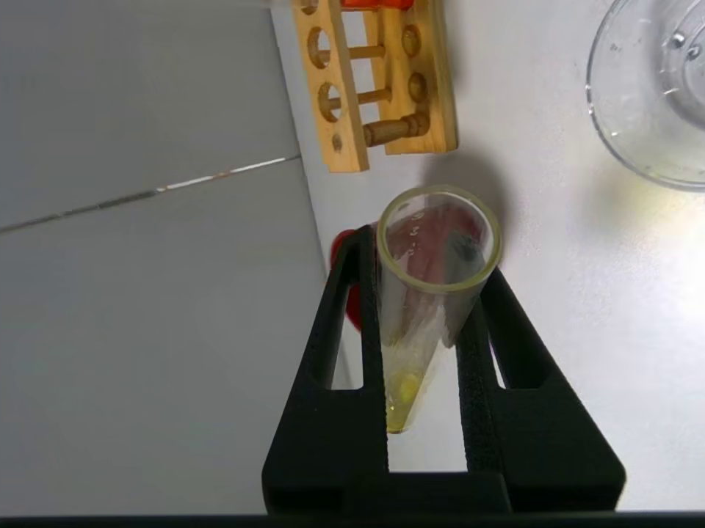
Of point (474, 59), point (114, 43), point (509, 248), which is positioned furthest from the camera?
point (114, 43)

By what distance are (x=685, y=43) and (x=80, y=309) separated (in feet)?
1.486

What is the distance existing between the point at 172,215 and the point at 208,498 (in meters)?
0.306

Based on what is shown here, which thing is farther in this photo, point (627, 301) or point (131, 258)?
point (131, 258)

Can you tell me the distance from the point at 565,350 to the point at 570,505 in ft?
0.888

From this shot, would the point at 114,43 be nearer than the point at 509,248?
No

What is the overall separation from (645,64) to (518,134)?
0.261 feet

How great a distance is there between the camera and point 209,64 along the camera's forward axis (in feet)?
1.410

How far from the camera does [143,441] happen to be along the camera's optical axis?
1.515 feet

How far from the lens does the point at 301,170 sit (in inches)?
19.76

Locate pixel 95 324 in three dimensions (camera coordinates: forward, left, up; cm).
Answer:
(41.9, 22.3, -5.2)

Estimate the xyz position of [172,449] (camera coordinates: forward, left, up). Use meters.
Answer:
(0.481, 0.179, -0.186)

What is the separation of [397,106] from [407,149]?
0.102ft

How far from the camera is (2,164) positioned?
1.193 feet

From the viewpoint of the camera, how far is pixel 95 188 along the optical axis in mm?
400

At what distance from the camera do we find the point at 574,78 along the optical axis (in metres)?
0.244

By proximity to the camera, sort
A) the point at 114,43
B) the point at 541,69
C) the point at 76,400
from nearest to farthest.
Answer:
the point at 541,69 → the point at 114,43 → the point at 76,400

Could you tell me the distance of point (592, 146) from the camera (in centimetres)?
24.9

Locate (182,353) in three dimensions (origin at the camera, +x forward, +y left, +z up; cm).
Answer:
(46.8, 16.5, -8.7)

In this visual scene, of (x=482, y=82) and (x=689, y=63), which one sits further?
(x=482, y=82)

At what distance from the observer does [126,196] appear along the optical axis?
1.361ft

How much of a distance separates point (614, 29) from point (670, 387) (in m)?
0.195

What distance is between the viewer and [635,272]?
0.253 m
